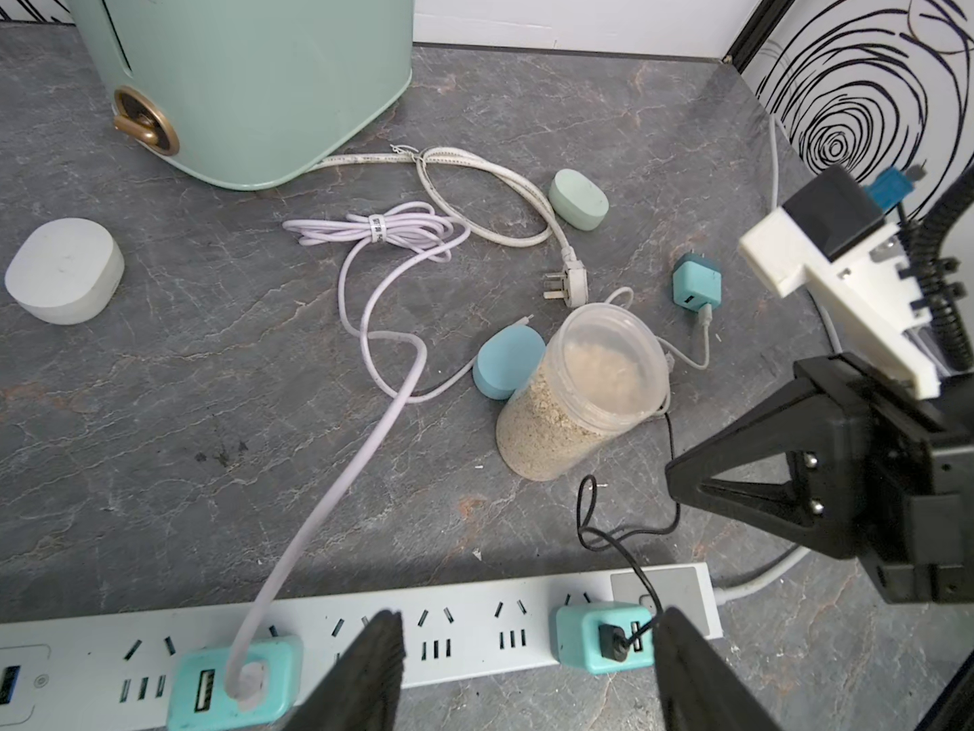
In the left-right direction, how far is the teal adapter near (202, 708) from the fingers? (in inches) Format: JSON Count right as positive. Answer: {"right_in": -4.8}
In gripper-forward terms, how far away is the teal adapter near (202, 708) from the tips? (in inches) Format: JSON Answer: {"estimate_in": 1.4}
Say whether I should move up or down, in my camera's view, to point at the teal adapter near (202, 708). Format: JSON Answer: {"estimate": "down"}
